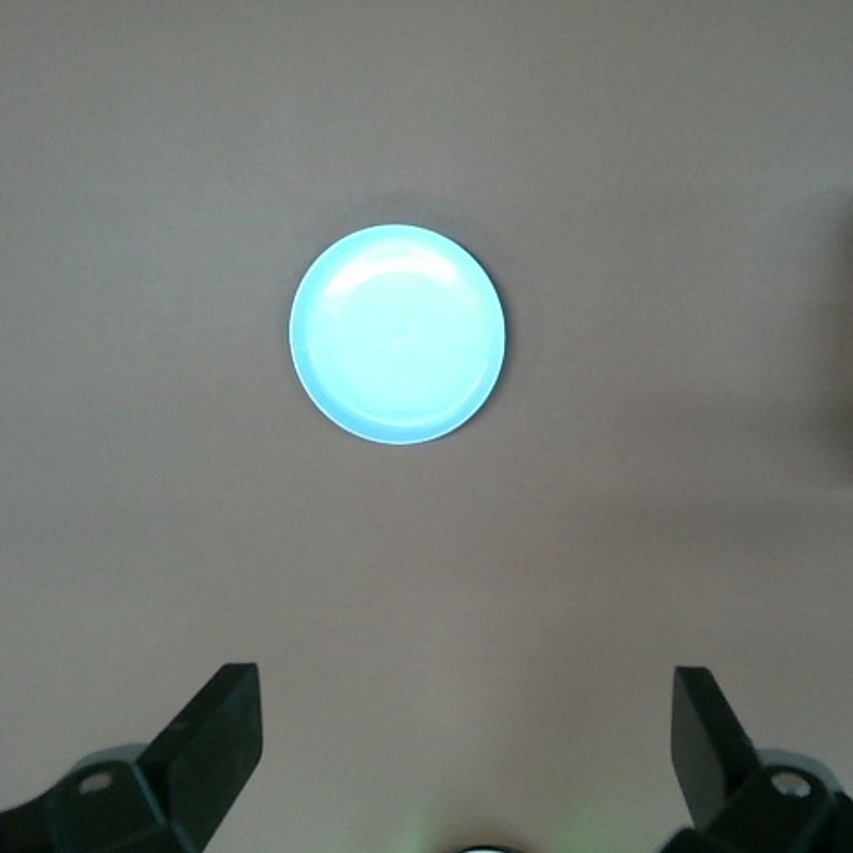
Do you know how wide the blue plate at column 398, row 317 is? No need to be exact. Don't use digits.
one hundred eighty-five millimetres
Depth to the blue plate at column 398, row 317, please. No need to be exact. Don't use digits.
six hundred nine millimetres
